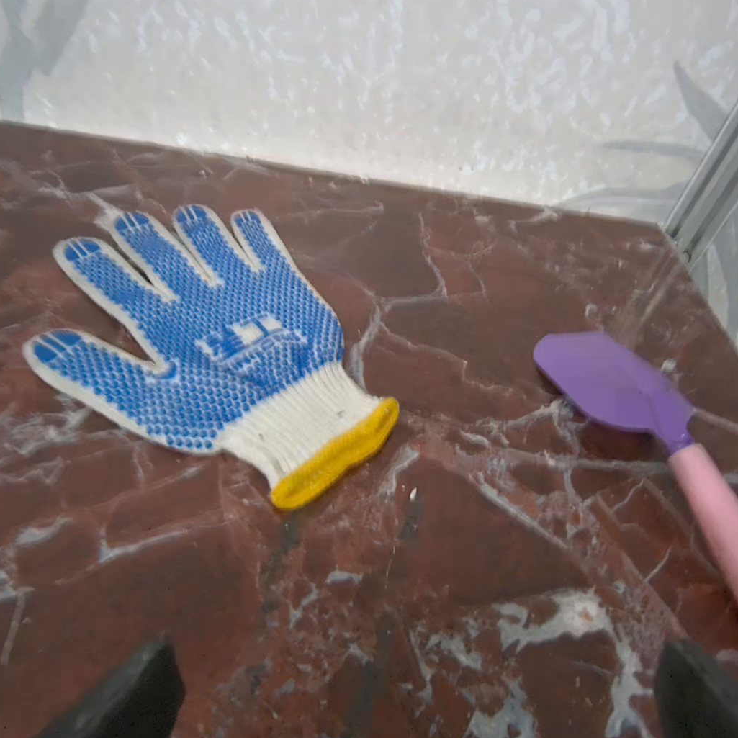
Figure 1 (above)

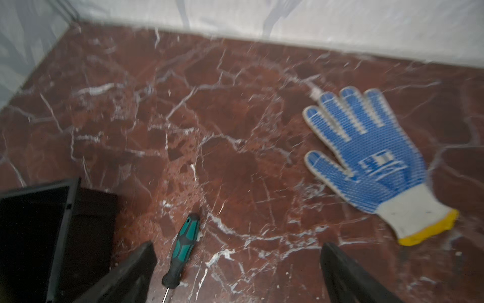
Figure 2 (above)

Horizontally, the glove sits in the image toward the right.
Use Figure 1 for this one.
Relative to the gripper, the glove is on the left.
